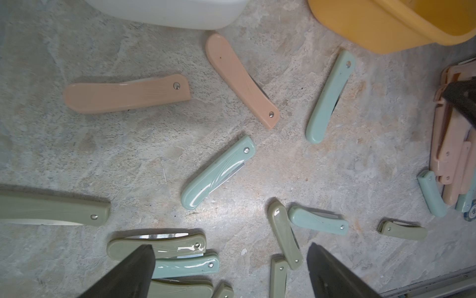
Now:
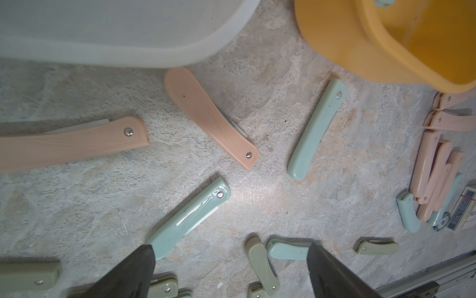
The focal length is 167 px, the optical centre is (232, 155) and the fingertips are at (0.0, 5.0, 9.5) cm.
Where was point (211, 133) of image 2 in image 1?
[240, 91]
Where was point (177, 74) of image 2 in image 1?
[216, 39]
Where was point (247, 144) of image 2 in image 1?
[270, 105]
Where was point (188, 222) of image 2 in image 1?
[218, 176]
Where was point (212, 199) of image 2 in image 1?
[239, 155]
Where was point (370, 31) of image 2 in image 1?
out of view
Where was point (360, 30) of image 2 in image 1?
out of view
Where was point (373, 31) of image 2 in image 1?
out of view
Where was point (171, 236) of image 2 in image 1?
[202, 189]
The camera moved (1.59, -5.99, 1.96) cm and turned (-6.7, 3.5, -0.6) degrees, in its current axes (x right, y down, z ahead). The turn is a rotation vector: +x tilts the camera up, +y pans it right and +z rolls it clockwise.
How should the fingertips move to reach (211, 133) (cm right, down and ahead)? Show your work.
Same point in image 1: (240, 91)
Lens distortion: small
With the camera's turn undone = (240, 91) rotated by (6.7, -3.5, 0.6) degrees = (231, 68)
Parallax in y = 68 - 133 = -65 px
Pixels from centre = 68 - 155 = -87 px
Depth = (focal length * move down - pixels from centre * move ahead) / parallax = (167 * (-5.99) - (-87) * 1.96) / (-65) = (-1000.33 - (-170.52)) / (-65) = -829.81 / (-65) = 12.8 cm
Right of the camera = (x - centre x) * depth / focal length = (211 - 232) * 12.8 / 167 = -1.6 cm
Down from the camera = (y - centre y) * depth / focal length = (133 - 155) * 12.8 / 167 = -1.7 cm
From the fingertips = (right, down, depth) - fingertips = (-1.6, -1.7, 12.8) - (0.0, 5.0, 9.5) = (-1.6, -6.7, 3.3) cm
Is that point where the fingertips would close? no
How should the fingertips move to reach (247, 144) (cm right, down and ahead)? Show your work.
Same point in image 1: (270, 105)
Lens distortion: small
With the camera's turn undone = (270, 105) rotated by (6.7, -3.5, 0.6) degrees = (261, 84)
Parallax in y = 84 - 144 = -60 px
Pixels from centre = 84 - 155 = -71 px
Depth = (focal length * move down - pixels from centre * move ahead) / parallax = (167 * (-5.99) - (-71) * 1.96) / (-60) = (-1000.33 - (-139.16)) / (-60) = -861.17 / (-60) = 14.4 cm
Right of the camera = (x - centre x) * depth / focal length = (247 - 232) * 14.4 / 167 = 1.3 cm
Down from the camera = (y - centre y) * depth / focal length = (144 - 155) * 14.4 / 167 = -0.9 cm
From the fingertips = (right, down, depth) - fingertips = (1.3, -0.9, 14.4) - (0.0, 5.0, 9.5) = (1.3, -5.9, 4.9) cm
Is that point where the fingertips would close? no
